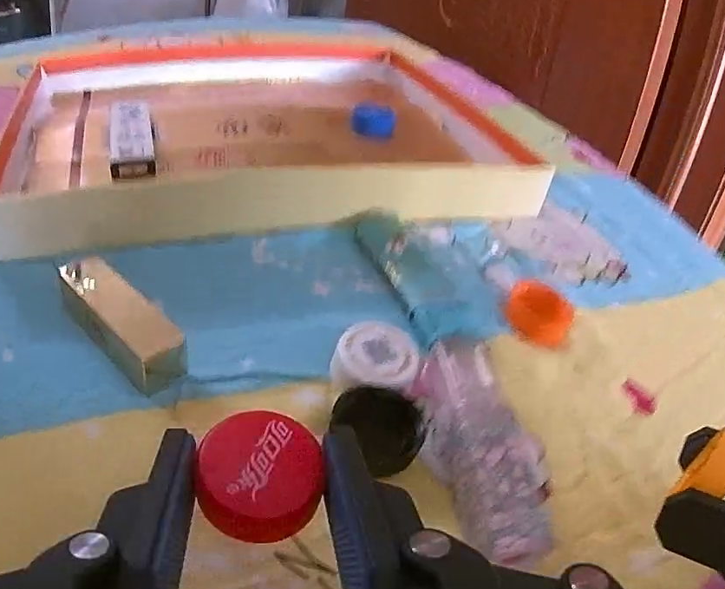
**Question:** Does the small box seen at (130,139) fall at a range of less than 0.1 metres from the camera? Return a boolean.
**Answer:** false

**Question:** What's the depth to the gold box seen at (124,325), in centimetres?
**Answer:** about 16.3 centimetres

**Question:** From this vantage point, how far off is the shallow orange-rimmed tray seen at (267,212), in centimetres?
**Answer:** about 23.6 centimetres

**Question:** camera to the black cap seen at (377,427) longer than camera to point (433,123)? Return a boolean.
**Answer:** false

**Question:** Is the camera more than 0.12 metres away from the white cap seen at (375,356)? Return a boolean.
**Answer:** true

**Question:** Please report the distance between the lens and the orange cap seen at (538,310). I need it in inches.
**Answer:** about 9.0 inches

